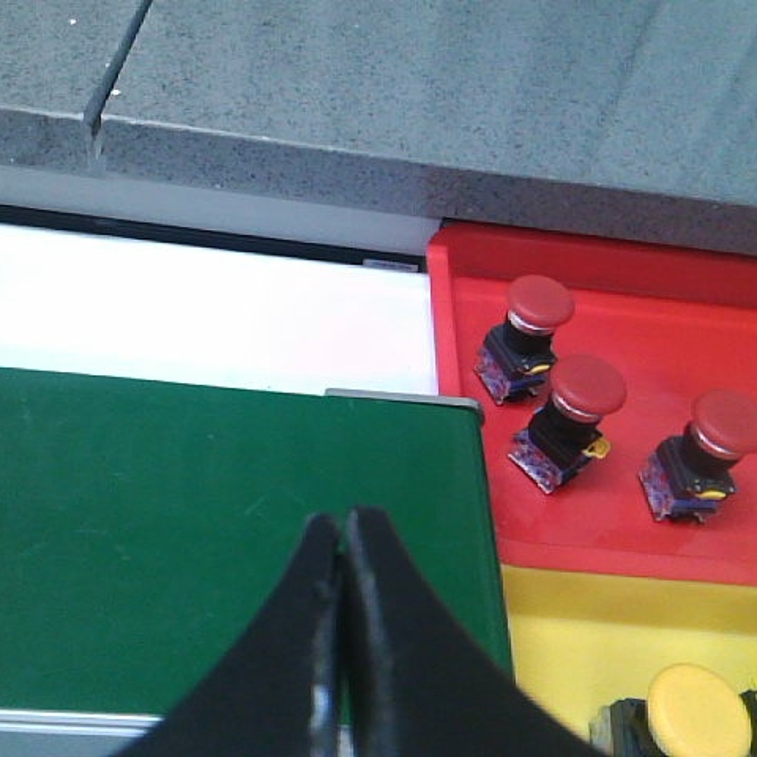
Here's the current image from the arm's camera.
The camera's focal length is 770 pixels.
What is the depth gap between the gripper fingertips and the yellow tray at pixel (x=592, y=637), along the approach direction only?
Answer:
21 cm
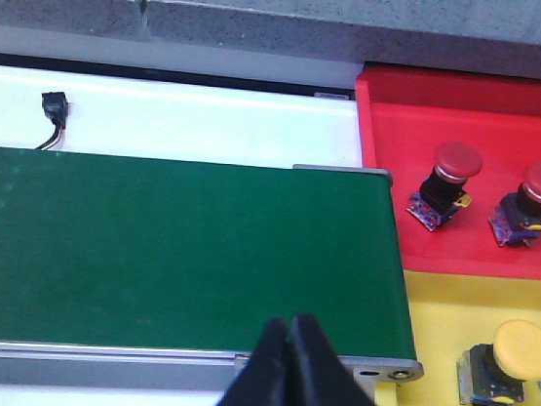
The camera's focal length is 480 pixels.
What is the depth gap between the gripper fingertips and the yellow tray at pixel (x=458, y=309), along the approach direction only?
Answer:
24 cm
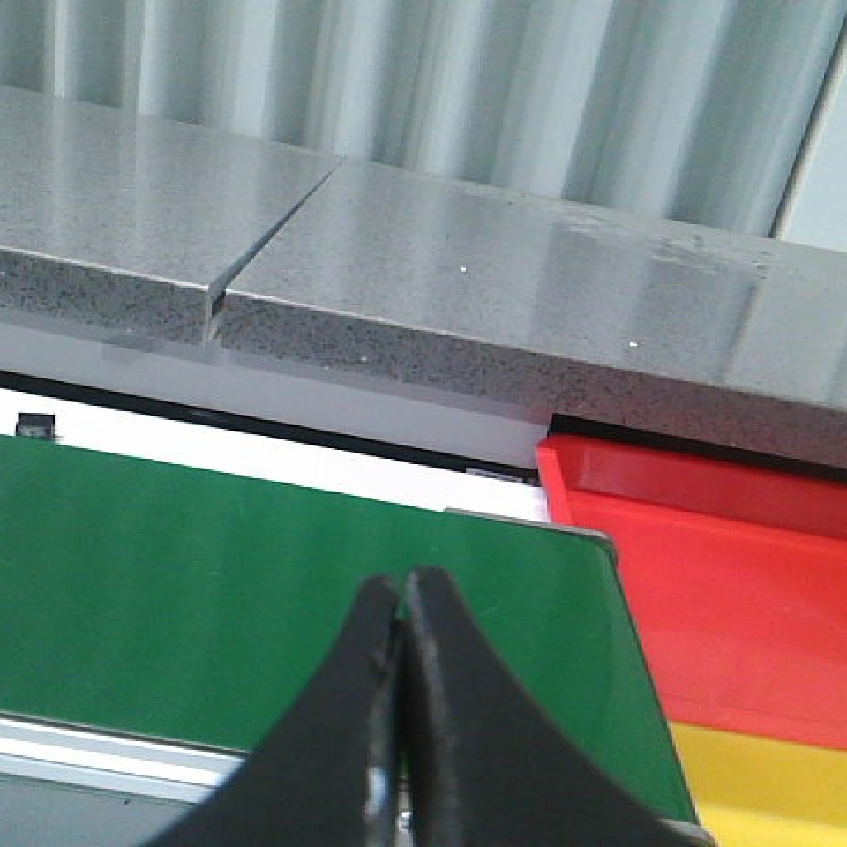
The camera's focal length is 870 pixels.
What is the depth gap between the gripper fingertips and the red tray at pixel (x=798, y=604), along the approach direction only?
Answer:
32 cm
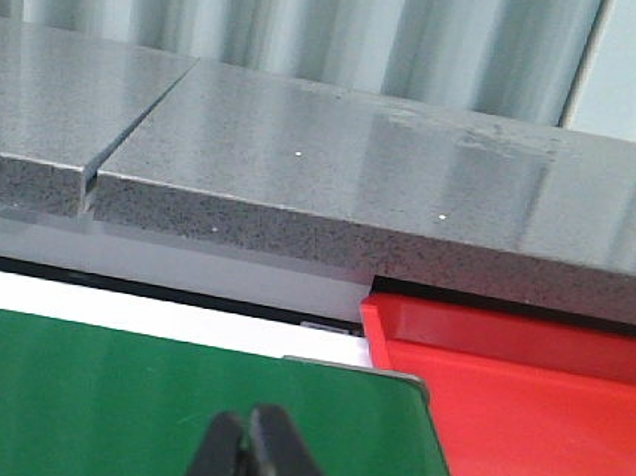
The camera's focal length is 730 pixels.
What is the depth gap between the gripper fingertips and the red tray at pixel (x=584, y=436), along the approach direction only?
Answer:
33 cm
